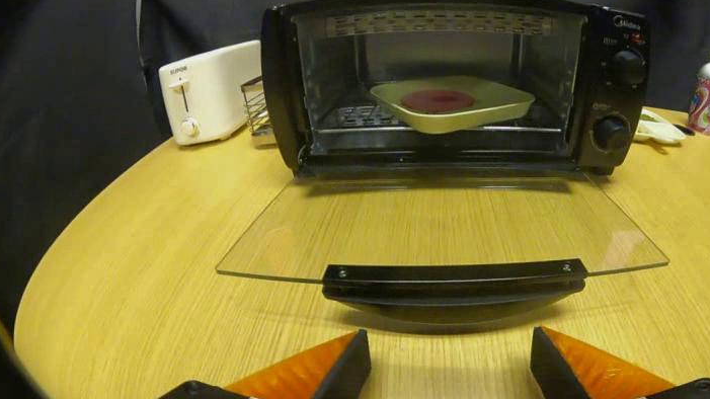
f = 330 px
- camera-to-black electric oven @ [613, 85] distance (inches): 7.2
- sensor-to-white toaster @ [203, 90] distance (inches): 16.1
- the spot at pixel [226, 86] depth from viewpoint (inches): 17.3
